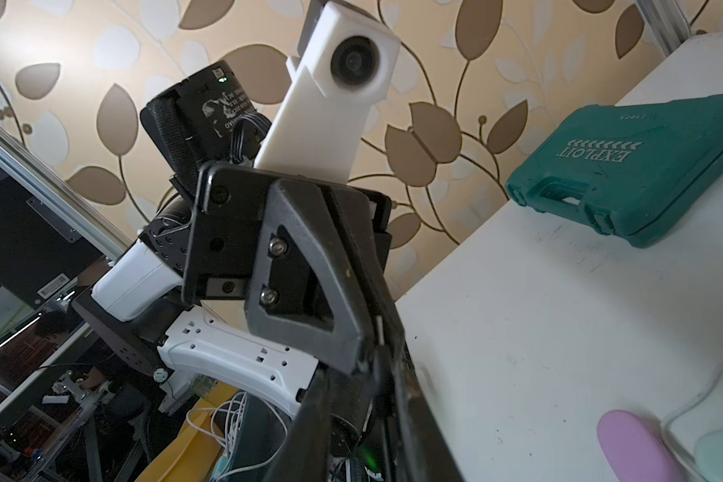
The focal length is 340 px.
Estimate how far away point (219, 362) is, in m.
0.388
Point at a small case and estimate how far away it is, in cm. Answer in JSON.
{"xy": [618, 172], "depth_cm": 41.7}
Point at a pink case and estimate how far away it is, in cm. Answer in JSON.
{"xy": [642, 462], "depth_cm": 25.4}
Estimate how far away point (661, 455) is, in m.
0.251
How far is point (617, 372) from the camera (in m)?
0.319
